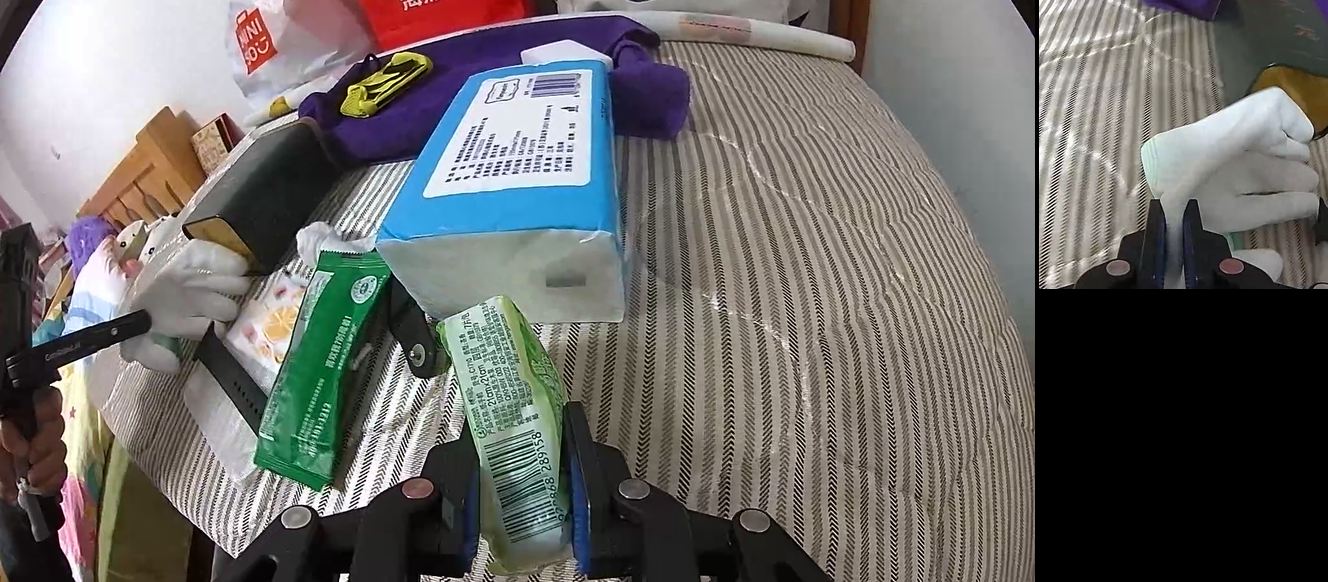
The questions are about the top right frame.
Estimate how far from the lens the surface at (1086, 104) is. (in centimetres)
18.1
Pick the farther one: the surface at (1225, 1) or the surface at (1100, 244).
surface at (1225, 1)
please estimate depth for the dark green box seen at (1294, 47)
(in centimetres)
16.0
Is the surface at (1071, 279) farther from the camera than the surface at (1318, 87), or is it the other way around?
surface at (1318, 87)
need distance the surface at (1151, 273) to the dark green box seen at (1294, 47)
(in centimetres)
14.4
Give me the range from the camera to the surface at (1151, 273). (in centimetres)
7.6
